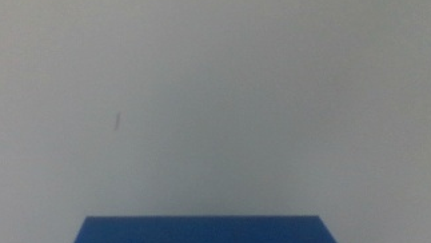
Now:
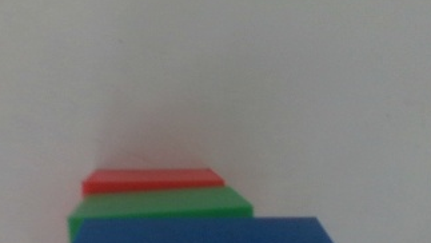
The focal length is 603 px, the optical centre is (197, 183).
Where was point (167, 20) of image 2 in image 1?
out of view
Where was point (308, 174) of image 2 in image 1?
out of view
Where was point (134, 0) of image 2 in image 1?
out of view
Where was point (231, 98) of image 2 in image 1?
out of view
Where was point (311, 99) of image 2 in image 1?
out of view
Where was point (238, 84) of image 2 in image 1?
out of view
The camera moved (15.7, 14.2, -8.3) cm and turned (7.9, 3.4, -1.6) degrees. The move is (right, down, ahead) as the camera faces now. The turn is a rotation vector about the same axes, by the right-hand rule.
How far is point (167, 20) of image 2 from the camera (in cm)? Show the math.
In image 1: out of view, so can't triangulate
Depth ≈ 25.0 cm
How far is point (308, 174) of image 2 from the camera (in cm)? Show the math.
In image 1: out of view, so can't triangulate
Depth ≈ 25.9 cm
